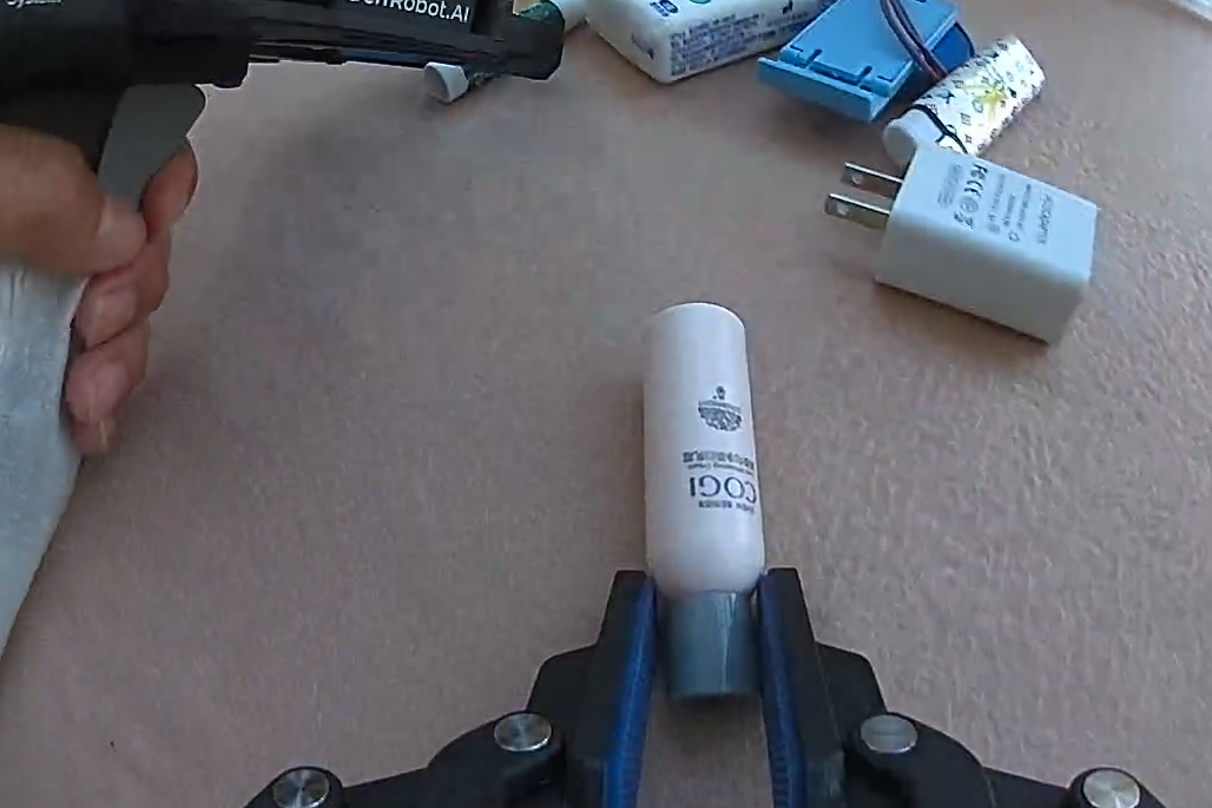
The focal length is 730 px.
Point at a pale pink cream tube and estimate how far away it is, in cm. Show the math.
Location: (700, 440)
Opposite edges: (644, 502), (760, 500)
Apparent size = sqrt((760 - 644)^2 + (502 - 500)^2) = 116 px
Actual size ≈ 2.0 cm
Depth = focal length * actual size / apparent size = 730 * 2.0 / 116 = 12.6 cm
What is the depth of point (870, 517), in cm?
13.4
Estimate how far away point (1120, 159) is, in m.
0.19
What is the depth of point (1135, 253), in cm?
17.1
